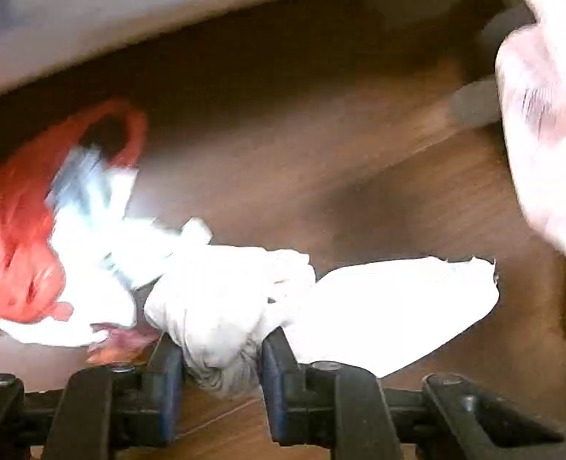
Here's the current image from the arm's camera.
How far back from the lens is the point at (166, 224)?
444 mm.

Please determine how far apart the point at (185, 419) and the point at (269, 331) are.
338 mm.

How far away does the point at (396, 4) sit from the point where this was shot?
553 mm.

